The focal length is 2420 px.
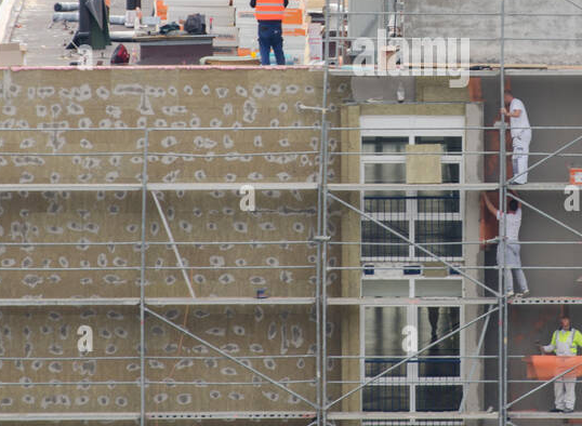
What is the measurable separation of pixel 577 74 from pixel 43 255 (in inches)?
298

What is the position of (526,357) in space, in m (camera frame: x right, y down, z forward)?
(3.19, 1.96, 32.75)

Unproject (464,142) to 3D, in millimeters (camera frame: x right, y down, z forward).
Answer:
(2350, -957, 32694)

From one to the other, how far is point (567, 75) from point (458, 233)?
2.61 meters

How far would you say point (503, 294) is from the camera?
32.0m

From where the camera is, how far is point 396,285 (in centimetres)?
3301

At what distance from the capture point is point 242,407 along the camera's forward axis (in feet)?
107

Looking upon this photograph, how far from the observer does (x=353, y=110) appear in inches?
1292

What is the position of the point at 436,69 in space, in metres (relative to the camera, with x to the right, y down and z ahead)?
(1.98, -1.95, 32.83)

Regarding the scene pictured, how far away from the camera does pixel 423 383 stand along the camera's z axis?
32.8 metres

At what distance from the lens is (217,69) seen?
32.6 metres

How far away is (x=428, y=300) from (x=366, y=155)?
2.28 m

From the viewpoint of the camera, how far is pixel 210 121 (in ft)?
107

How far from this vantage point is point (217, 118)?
32.6 meters

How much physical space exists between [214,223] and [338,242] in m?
1.68

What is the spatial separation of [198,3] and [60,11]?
4438mm

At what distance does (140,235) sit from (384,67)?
399cm

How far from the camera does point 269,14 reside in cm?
3553
